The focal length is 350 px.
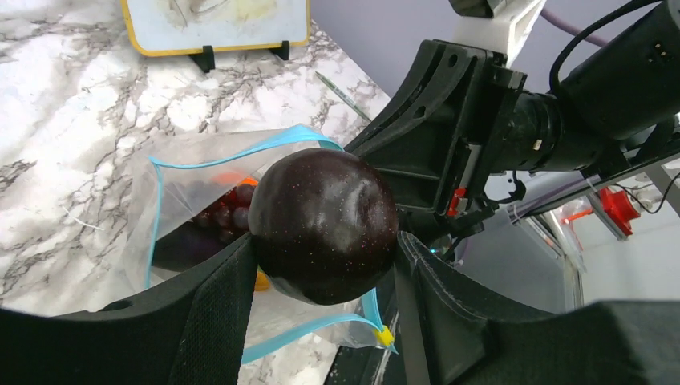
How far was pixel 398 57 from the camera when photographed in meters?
0.730

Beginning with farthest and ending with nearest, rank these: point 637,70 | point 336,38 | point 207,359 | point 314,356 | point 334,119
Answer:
point 336,38 → point 334,119 → point 314,356 → point 637,70 → point 207,359

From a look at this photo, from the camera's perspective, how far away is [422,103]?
0.665 ft

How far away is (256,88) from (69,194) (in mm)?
292

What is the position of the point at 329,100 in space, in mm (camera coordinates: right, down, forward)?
(-25, -173, 626)

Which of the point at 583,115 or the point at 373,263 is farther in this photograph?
the point at 583,115

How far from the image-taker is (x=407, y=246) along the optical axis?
121mm

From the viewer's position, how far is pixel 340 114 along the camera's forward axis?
62.8 cm

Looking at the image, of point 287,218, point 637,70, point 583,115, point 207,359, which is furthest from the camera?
point 583,115

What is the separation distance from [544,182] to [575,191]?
0.054m

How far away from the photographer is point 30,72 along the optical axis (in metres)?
0.358

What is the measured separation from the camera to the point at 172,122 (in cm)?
42.9

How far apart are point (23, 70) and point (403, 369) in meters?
0.562

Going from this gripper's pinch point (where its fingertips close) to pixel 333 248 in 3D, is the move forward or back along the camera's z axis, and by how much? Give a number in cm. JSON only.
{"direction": "back", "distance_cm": 2.8}

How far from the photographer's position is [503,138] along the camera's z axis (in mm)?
204

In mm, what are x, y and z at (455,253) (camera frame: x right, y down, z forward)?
(209, 106, 645)

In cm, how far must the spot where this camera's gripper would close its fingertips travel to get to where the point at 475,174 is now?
11.3

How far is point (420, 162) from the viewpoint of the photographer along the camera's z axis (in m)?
0.222

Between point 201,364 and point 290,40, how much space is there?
58.8 cm

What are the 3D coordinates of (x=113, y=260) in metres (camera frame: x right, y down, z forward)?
(-0.221, 0.061, 0.332)

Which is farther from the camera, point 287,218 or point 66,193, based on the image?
point 66,193

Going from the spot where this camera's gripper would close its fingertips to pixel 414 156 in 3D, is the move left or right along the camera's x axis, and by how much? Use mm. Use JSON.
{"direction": "right", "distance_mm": 52}

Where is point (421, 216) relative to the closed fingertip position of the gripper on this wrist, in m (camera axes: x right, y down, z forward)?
(0.133, 0.014, 0.410)

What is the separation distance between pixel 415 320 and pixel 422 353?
0.033 ft

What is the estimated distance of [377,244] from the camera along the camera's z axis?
0.128 metres

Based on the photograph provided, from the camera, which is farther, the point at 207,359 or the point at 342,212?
the point at 342,212

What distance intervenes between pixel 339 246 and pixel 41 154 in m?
0.365
